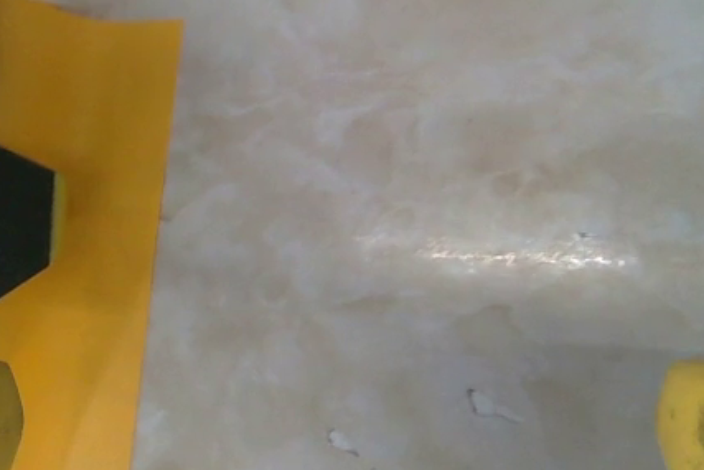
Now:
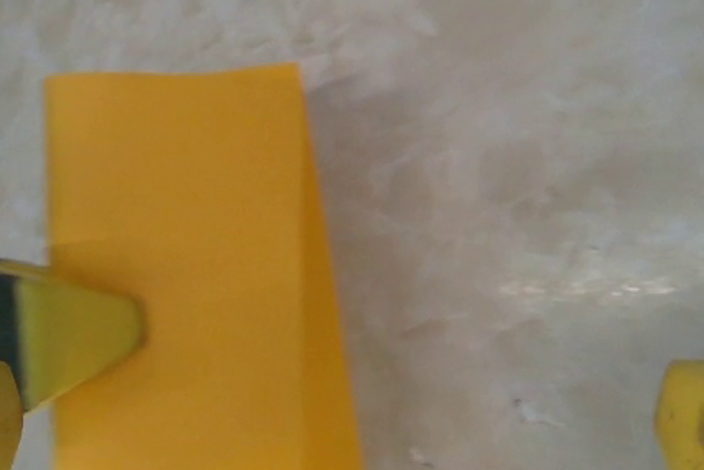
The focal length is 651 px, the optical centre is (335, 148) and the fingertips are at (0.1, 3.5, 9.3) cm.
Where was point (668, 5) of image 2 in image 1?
out of view
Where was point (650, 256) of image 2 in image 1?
[645, 250]
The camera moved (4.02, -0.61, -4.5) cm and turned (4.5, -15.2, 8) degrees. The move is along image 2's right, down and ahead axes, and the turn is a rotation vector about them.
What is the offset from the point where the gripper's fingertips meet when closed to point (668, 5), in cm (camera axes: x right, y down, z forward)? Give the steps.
In image 1: out of view, so can't triangulate
Depth: about 19.9 cm
Right of the camera = (x - centre x) * depth / focal length = (668 - 335) * 19.9 / 651 = 10.2 cm
Down from the camera = (y - centre y) * depth / focal length = (5 - 148) * 19.9 / 651 = -4.4 cm
Offset = (right, down, depth) - fingertips = (10.2, -4.4, 19.9) - (0.1, 3.5, 9.3) = (10.1, -7.9, 10.6) cm
Between the fingers? no
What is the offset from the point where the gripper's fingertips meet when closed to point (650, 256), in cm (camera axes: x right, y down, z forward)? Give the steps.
In image 1: (645, 250)
Lens distortion: small
Corrected for the turn = (645, 250) rotated by (-4.5, 15.2, -8) degrees = (920, 261)
Disparity in x = 920 - 650 = 270 px
Pixels from centre = 920 - 335 = 585 px
Depth = (focal length * move right - pixels from centre * move ahead) / disparity = (651 * 4.02 - 585 * (-4.5)) / 270 = (2617.02 - (-2632.5)) / 270 = 5249.52 / 270 = 19.4 cm
Right of the camera = (x - centre x) * depth / focal length = (650 - 335) * 19.4 / 651 = 9.4 cm
Down from the camera = (y - centre y) * depth / focal length = (256 - 148) * 19.4 / 651 = 3.2 cm
Offset = (right, down, depth) - fingertips = (9.4, 3.2, 19.4) - (0.1, 3.5, 9.3) = (9.3, -0.3, 10.1) cm
Between the fingers? no
